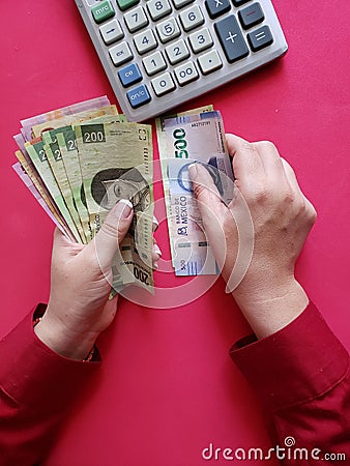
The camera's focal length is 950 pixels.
From the lens, the green banknote at pixel (117, 181) is about 79.0 cm away.
The spot at (29, 315) sits 79.8 cm from the camera.
The estimated depth of the spot at (205, 159) from the camera is 81.2 cm.
In this image, the depth of the spot at (95, 123) is roughly 78.3 cm.
